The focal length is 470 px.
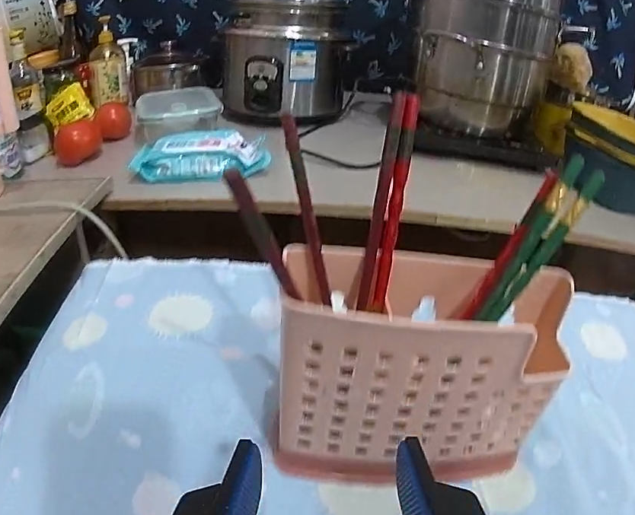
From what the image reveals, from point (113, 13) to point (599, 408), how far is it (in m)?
1.278

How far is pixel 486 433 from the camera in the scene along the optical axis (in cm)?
27.9

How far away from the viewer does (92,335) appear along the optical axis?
15.33 inches

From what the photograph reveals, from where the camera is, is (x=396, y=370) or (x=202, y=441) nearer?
(x=396, y=370)

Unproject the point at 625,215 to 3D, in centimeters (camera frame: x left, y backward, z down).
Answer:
(-54.4, -70.4, -9.4)

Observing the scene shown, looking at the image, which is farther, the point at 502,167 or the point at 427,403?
the point at 502,167

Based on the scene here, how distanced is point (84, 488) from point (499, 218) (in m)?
0.585

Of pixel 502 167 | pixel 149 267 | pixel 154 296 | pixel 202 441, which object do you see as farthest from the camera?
pixel 502 167

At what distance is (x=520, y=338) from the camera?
0.230m

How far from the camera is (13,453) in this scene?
10.94 inches

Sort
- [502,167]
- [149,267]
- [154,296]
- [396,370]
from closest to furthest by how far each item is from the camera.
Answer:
[396,370], [154,296], [149,267], [502,167]

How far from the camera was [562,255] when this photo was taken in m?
0.753

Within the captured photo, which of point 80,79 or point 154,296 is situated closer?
point 154,296

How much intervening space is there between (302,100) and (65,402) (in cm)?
67.7

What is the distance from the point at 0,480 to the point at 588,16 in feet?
4.325

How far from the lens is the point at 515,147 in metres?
0.772

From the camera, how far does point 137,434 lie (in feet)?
1.008

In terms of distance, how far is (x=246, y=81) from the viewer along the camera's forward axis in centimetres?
81.1

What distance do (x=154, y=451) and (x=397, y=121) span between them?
0.890ft

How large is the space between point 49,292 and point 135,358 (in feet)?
0.747

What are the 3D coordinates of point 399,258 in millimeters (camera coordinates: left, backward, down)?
(-49, -278, 0)

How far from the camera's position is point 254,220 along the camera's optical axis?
0.195 metres

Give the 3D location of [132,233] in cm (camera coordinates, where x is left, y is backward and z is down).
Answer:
(31.2, -75.0, -4.7)
